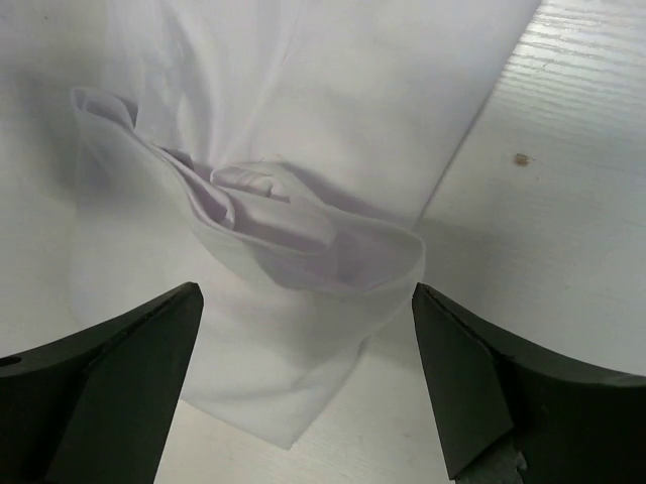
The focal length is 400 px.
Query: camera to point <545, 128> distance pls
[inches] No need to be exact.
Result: Depth: 7 in.
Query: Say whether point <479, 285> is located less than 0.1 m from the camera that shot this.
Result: No
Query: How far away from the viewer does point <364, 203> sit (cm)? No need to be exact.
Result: Looks like 21 cm.
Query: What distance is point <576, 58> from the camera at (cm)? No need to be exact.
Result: Depth: 16 cm.
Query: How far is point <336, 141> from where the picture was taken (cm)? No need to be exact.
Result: About 20 cm.
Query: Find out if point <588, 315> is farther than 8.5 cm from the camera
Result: Yes
